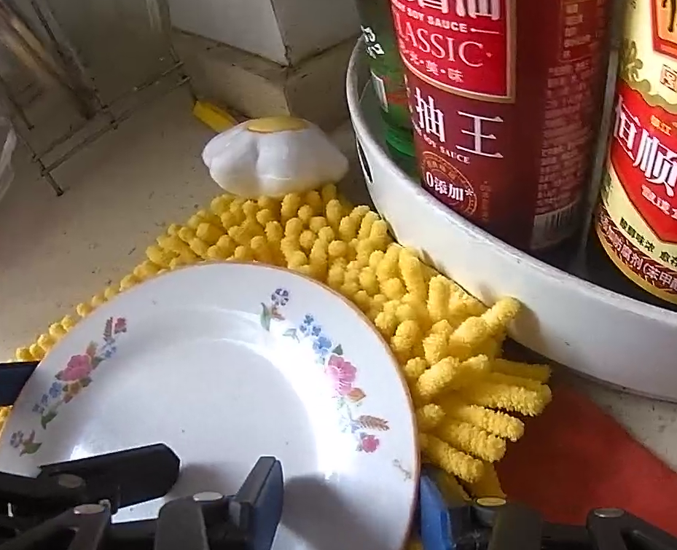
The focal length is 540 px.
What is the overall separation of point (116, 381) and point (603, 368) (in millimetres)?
185

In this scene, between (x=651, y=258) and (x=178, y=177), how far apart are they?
0.880 ft

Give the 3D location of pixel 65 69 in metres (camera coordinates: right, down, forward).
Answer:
(-0.164, -0.129, 0.284)

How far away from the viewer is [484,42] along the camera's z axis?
0.120m

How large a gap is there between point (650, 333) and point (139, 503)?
6.47 inches

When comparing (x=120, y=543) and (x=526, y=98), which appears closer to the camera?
(x=120, y=543)

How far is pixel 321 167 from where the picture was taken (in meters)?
0.247

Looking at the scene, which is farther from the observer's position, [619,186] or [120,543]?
[619,186]

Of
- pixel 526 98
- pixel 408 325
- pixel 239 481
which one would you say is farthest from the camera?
pixel 408 325

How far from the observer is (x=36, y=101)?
322mm

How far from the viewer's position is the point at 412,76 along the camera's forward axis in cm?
15.0

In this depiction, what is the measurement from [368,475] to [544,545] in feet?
0.233

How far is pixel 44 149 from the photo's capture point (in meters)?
0.335

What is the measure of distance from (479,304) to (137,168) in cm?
25.4

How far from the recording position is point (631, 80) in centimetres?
11.5

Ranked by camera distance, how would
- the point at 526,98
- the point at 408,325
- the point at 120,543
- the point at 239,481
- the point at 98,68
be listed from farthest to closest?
1. the point at 98,68
2. the point at 408,325
3. the point at 239,481
4. the point at 526,98
5. the point at 120,543

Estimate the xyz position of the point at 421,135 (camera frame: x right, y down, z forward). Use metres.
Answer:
(0.026, -0.044, 0.166)

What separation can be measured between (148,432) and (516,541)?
14.1 centimetres

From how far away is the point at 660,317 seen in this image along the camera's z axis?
13.3 centimetres

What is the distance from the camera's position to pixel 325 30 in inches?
11.69

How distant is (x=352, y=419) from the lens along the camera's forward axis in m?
0.161

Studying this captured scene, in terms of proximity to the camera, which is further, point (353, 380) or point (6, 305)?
point (6, 305)

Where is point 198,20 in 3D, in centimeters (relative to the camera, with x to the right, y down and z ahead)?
(-9.6, -17.8, 33.9)
